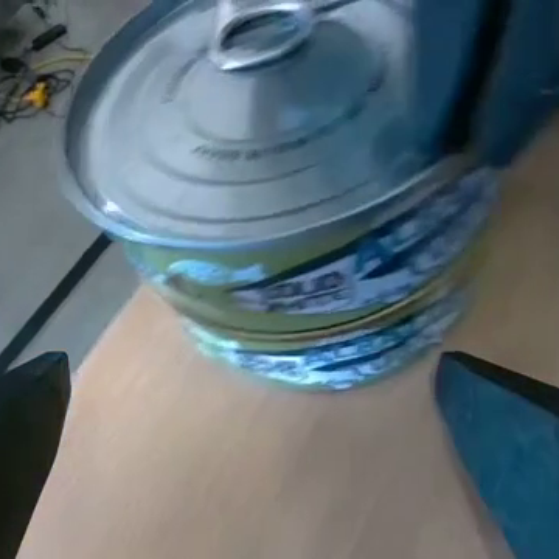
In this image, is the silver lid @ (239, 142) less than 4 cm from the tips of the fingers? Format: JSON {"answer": false}
